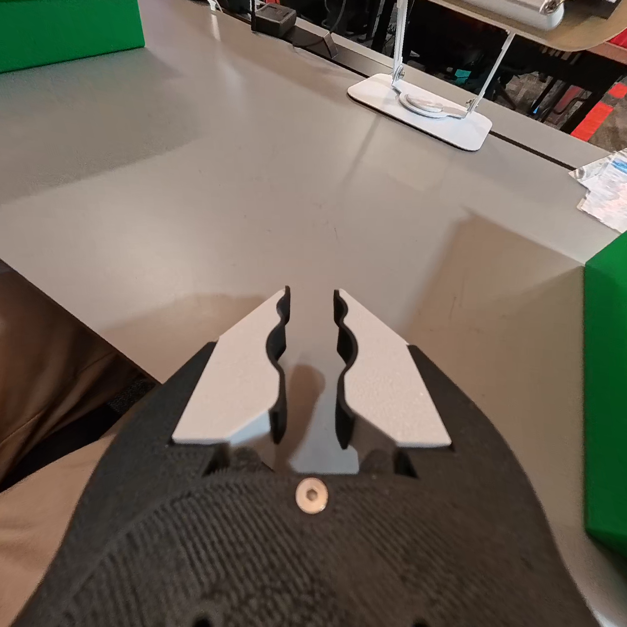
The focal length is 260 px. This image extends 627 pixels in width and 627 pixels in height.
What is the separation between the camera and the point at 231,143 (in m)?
0.286

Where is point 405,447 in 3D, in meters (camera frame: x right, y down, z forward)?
(0.022, 0.032, 0.062)

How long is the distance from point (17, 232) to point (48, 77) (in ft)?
0.809

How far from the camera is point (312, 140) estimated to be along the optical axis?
0.322 m

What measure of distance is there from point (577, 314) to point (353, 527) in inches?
11.97

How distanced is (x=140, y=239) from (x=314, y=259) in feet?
0.434

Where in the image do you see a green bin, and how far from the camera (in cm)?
[607, 390], 17.8 cm

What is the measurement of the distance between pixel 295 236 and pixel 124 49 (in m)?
0.398

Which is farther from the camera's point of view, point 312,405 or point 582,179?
point 582,179

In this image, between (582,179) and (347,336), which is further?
(582,179)

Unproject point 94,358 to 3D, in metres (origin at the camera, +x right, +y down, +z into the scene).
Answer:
(-0.268, 0.055, 0.322)

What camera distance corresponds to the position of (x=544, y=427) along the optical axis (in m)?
0.174

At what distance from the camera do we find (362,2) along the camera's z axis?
4.927ft

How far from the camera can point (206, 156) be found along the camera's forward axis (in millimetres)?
266

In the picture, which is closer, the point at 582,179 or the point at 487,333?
the point at 487,333

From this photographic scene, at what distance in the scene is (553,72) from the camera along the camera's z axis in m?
1.205

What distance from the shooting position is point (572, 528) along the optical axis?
0.145 m

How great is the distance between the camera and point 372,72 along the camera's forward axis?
0.500m
